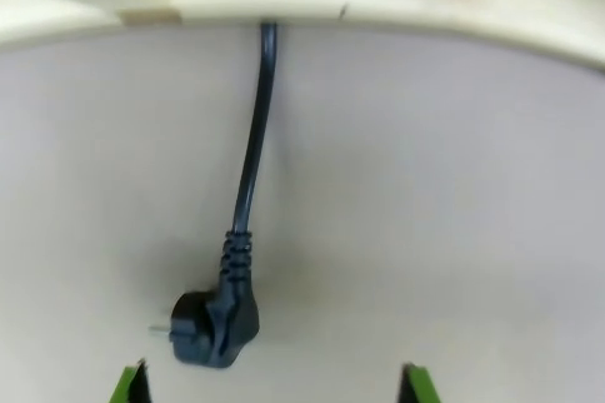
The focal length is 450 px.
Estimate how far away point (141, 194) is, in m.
0.218
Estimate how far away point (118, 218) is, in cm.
22.3
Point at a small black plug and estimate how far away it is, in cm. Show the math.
Location: (214, 322)
Opposite edges: (179, 299), (254, 299)
Size in pixels = 254 - 179 = 75 px
Actual size ≈ 3.5 cm
Distance from the camera = focal length * actual size / size in pixels = 450 * 3.5 / 75 = 21.0 cm
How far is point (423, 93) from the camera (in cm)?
18.7
